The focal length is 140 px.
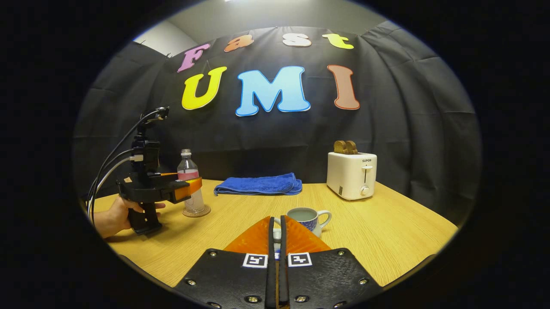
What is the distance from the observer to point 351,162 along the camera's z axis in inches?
14.70

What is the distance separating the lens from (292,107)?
592 mm

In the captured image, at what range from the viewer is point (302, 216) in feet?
0.783

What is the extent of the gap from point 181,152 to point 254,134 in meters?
0.380

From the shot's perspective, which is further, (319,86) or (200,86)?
(200,86)

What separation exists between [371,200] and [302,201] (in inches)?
9.49

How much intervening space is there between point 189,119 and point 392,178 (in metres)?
1.175

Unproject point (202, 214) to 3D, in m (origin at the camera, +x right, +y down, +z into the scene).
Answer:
(-0.205, 0.180, 0.314)

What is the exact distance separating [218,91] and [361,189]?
32.58 inches

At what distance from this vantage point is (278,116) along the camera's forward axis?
0.605 metres

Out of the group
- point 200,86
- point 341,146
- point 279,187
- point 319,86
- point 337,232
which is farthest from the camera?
point 200,86

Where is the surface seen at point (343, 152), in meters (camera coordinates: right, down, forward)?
(0.245, -0.022, 0.452)

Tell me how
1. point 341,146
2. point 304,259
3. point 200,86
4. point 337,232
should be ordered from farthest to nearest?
point 200,86, point 341,146, point 337,232, point 304,259

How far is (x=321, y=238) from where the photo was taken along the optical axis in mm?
224

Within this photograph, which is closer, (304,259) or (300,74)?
(304,259)

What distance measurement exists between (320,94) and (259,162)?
0.482 metres

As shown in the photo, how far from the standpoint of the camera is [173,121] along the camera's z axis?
0.665 metres

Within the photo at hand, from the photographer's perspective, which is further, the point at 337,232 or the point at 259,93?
the point at 259,93

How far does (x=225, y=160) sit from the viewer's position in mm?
668

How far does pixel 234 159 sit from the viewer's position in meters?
0.661

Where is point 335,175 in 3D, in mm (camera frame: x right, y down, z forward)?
(222, 73, 469)

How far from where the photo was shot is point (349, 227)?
9.58 inches

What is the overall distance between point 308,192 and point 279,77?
0.636 m
